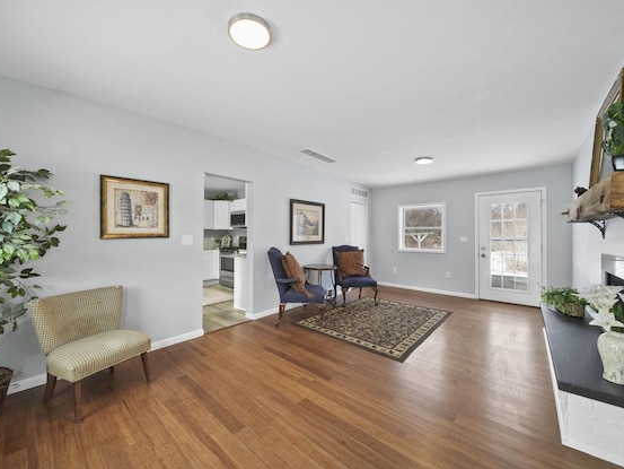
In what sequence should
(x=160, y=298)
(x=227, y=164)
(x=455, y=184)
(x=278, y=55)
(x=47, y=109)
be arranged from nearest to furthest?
1. (x=278, y=55)
2. (x=47, y=109)
3. (x=160, y=298)
4. (x=227, y=164)
5. (x=455, y=184)

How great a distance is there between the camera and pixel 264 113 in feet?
8.77

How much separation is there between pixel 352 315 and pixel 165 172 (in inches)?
124

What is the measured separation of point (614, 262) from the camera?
212 centimetres

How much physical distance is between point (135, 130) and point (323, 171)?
10.2ft

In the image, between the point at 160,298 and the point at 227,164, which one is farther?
the point at 227,164

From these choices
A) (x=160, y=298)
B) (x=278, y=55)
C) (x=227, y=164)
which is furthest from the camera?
(x=227, y=164)

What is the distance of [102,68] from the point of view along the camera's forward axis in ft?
6.39

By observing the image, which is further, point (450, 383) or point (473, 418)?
point (450, 383)

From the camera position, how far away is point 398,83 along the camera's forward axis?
2114 millimetres

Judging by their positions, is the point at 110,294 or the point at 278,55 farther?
the point at 110,294

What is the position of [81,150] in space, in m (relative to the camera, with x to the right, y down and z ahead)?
(-2.07, -0.75, 2.35)

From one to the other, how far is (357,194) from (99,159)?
4776mm

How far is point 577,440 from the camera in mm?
1600

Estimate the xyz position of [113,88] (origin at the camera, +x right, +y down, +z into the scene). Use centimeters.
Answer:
(-170, -125, 223)

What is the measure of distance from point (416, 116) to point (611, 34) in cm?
132

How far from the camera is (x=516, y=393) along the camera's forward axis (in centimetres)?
213

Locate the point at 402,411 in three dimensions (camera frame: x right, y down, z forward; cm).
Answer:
(64, 127, 191)

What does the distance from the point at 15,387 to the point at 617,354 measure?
4160 millimetres

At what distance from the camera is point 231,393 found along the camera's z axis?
6.90 feet

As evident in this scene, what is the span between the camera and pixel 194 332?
3.15 m

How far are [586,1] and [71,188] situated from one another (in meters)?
3.73

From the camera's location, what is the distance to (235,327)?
11.6 ft
